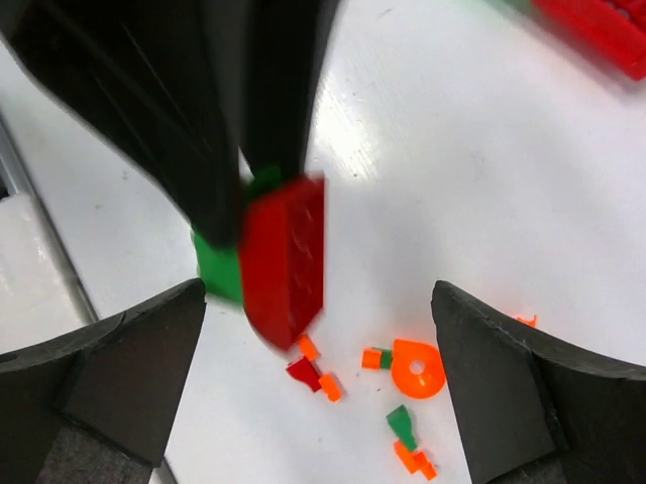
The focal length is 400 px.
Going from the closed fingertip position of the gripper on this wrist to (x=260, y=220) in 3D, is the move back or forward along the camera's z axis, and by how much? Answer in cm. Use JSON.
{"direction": "back", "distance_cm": 2.3}

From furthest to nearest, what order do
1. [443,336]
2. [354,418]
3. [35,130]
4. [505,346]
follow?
[35,130]
[354,418]
[443,336]
[505,346]

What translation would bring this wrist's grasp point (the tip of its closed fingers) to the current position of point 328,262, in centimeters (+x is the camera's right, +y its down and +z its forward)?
(0.3, 0.3, 22.0)

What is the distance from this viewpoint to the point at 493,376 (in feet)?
0.30

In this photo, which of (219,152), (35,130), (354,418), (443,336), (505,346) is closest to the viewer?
(505,346)

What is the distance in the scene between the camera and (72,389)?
7.5cm

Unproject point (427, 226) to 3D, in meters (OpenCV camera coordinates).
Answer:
(0.089, -0.013, 0.367)

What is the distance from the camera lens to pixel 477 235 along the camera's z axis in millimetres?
364

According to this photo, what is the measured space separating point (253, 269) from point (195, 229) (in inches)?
0.95

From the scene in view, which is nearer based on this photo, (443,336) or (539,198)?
(443,336)

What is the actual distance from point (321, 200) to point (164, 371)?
7.6cm

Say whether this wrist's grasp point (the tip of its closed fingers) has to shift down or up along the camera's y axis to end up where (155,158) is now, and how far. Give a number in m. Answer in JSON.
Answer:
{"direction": "up", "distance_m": 0.043}

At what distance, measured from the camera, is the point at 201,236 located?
0.424ft

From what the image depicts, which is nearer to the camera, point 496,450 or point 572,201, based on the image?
point 496,450

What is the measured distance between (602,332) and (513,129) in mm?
201

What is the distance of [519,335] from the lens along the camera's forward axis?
0.297 ft

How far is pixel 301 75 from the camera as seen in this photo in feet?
0.43

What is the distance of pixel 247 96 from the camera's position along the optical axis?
0.14 metres

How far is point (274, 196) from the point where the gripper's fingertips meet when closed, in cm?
4.1

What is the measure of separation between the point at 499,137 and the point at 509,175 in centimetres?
3.7

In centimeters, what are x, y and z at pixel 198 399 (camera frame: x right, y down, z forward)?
(-12.4, 14.9, 36.8)

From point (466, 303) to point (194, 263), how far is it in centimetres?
30.9

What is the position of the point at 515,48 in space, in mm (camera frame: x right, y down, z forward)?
(175, -181, 372)

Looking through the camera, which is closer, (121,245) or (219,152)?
(219,152)

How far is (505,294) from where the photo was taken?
1.181ft

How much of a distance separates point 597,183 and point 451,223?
0.456ft

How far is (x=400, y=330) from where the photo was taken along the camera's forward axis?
0.36 meters
